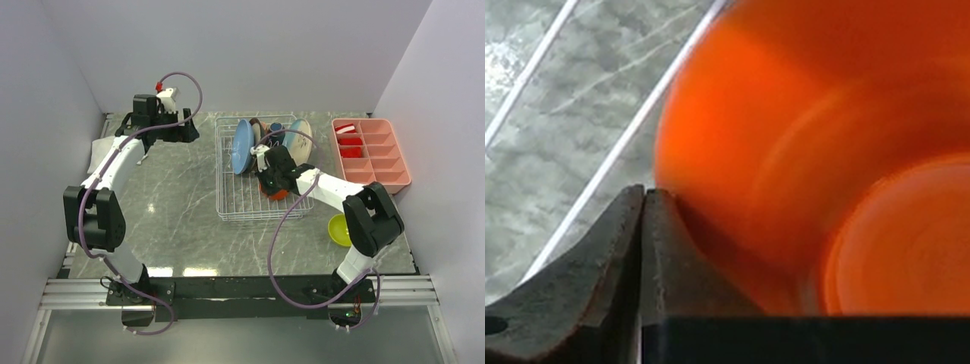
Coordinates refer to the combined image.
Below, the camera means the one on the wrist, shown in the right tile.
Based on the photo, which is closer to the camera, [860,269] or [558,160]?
[860,269]

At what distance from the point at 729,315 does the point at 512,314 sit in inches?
1.01

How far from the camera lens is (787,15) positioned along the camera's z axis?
13.5cm

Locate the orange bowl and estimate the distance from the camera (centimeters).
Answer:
(911, 128), 11.8 centimeters

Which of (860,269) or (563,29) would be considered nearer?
(860,269)

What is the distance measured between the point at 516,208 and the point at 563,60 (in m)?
0.05

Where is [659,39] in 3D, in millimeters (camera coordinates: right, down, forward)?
(-19, -39, 183)

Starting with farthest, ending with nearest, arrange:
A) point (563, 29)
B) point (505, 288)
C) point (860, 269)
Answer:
point (505, 288)
point (563, 29)
point (860, 269)

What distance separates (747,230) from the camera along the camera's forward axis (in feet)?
0.43

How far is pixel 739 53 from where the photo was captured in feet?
0.45

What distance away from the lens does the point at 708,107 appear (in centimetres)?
13.9

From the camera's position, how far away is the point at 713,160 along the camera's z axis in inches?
5.36

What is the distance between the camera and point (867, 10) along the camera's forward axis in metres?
0.13

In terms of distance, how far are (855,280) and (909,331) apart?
0.291 feet

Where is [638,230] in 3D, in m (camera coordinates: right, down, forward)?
(-0.016, 0.008, 0.119)

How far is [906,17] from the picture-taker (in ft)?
0.42

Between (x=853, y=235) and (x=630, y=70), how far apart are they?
91 millimetres

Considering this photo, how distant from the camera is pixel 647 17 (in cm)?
18.1
